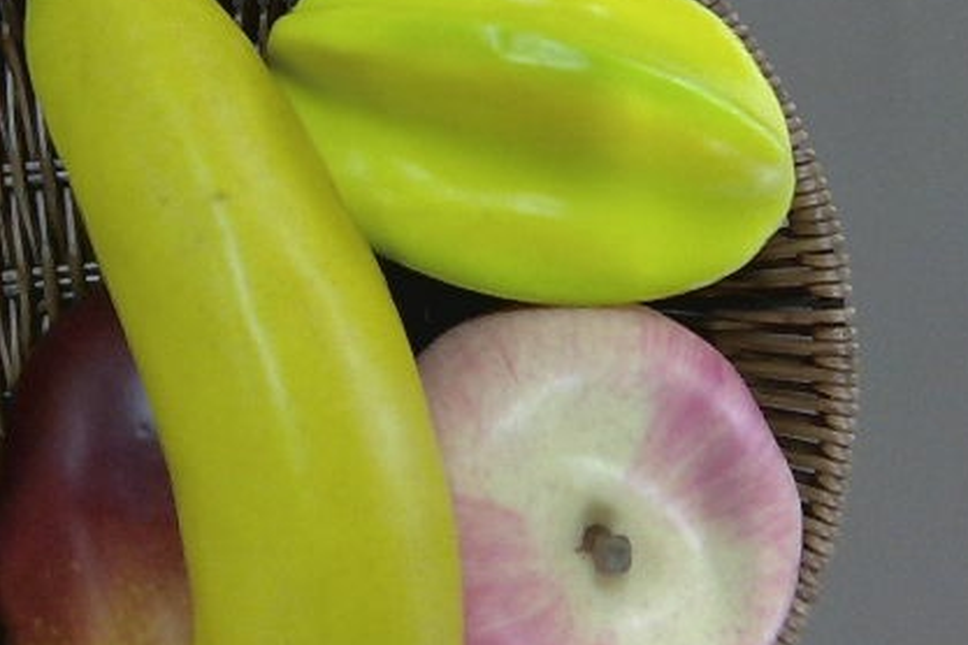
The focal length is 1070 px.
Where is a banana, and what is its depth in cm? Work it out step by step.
Pixel: (244, 279)
Edge pixels: (138, 361), (391, 301)
Apparent size = √((391 − 138)² + (361 − 301)²) = 260 px
Actual size ≈ 3.9 cm
Distance from the camera = focal length × actual size ÷ apparent size = 1070 × 3.9 ÷ 260 = 16.1 cm
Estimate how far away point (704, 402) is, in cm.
17.9
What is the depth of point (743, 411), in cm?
18.3
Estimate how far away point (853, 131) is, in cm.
27.6
